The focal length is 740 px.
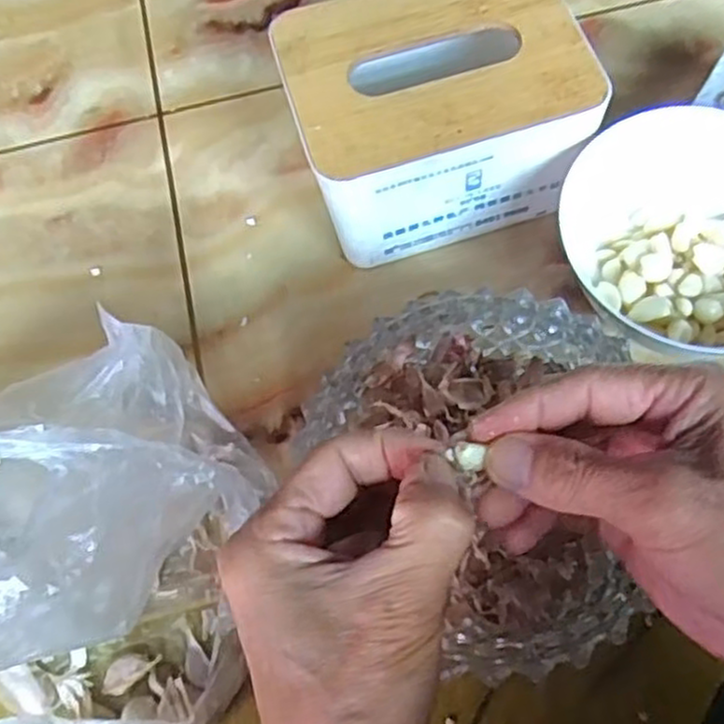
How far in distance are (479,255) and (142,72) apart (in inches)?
10.79

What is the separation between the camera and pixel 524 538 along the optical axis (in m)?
0.262

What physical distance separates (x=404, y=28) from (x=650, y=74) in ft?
0.637

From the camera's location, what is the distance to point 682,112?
371 mm

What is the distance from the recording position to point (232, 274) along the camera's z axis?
453mm

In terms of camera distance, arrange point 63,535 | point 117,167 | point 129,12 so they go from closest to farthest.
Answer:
point 63,535 → point 117,167 → point 129,12

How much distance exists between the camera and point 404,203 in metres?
0.387

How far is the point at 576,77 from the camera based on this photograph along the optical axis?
365 mm

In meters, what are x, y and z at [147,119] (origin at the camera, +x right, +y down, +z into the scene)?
(-0.143, -0.163, 0.507)

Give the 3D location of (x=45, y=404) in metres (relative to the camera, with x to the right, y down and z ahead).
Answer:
(-0.133, 0.017, 0.330)

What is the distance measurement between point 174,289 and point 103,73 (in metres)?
0.187

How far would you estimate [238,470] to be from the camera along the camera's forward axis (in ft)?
1.239

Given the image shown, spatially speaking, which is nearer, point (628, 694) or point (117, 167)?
point (628, 694)

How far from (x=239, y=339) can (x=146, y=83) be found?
211mm

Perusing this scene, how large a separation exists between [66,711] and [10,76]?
0.414m

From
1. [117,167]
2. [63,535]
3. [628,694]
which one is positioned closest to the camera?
[63,535]

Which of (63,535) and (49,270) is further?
(49,270)

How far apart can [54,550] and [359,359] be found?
0.170 meters

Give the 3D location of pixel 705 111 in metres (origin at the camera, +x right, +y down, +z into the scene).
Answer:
(0.178, -0.130, 0.367)

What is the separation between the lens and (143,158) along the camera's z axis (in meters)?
0.493

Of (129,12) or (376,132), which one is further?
(129,12)

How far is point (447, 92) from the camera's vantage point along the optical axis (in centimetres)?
36.9

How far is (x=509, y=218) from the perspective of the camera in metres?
0.435
